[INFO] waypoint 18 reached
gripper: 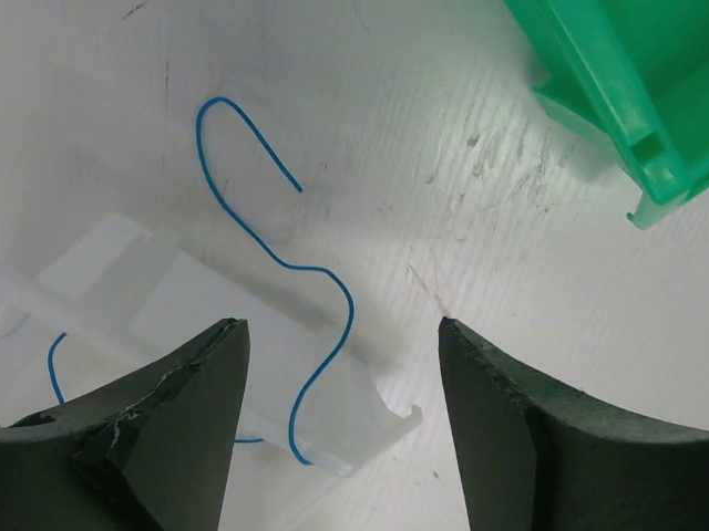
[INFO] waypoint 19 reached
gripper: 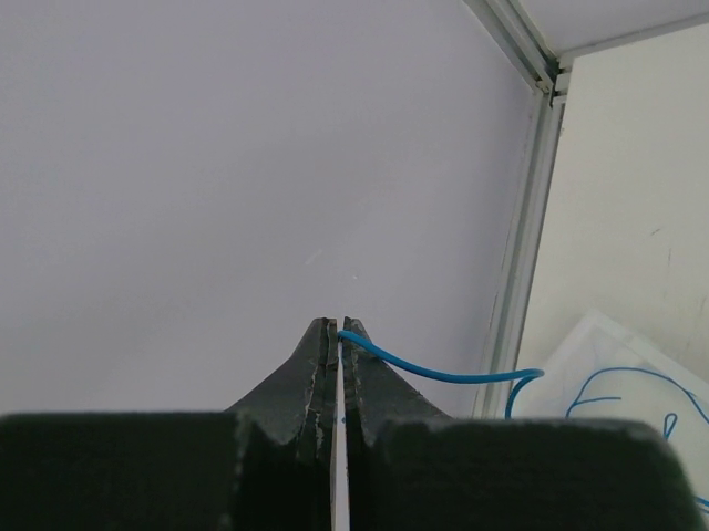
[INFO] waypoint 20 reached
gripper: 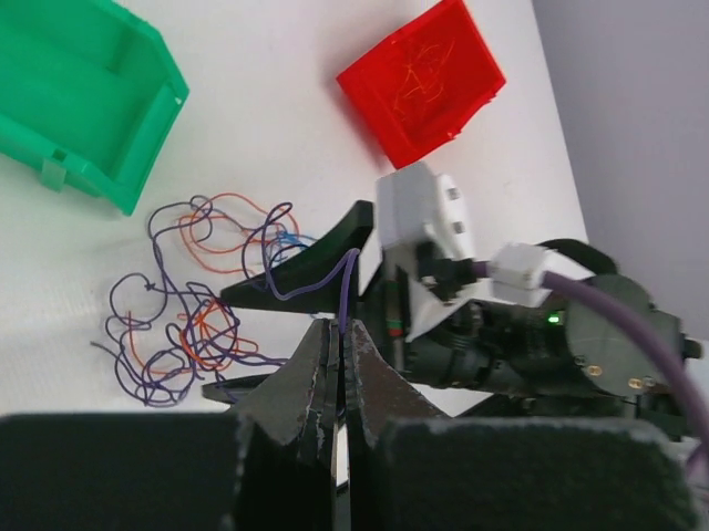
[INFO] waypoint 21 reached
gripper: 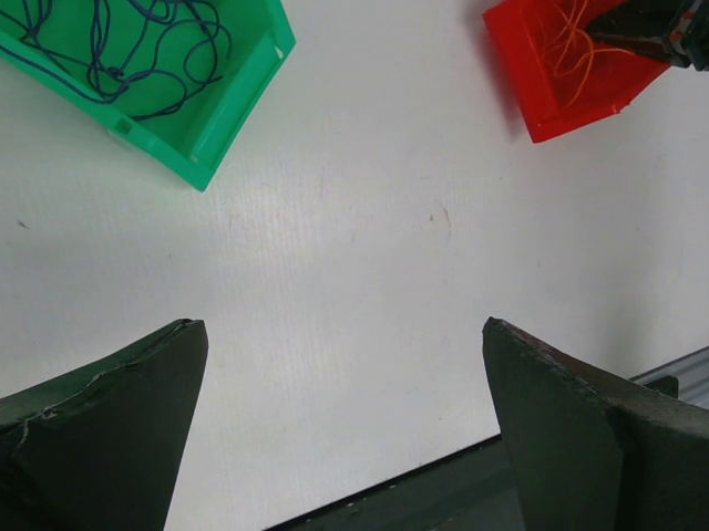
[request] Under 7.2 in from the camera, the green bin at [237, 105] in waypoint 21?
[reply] No.
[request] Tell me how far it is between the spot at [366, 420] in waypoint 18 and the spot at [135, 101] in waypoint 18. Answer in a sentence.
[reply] Measured point to point, the spot at [366, 420] in waypoint 18 and the spot at [135, 101] in waypoint 18 are 7.8 in apart.
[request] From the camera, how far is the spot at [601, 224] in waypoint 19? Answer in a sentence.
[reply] The camera is separated from the spot at [601, 224] in waypoint 19 by 18.6 in.
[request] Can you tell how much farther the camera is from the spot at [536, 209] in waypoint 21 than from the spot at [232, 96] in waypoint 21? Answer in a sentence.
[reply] The distance from the camera to the spot at [536, 209] in waypoint 21 minus the distance to the spot at [232, 96] in waypoint 21 comes out to 7.0 in.
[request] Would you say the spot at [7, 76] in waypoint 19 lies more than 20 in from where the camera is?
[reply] No.
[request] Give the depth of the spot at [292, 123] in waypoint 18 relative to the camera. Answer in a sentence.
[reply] The spot at [292, 123] in waypoint 18 lies at roughly 7.8 in from the camera.
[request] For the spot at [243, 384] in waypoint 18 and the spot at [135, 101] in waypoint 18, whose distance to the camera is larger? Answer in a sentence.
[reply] Measured from the camera, the farther of the spot at [243, 384] in waypoint 18 and the spot at [135, 101] in waypoint 18 is the spot at [135, 101] in waypoint 18.
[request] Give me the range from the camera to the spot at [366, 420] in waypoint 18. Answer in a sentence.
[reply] The distance between the lens and the spot at [366, 420] in waypoint 18 is 10.7 in.
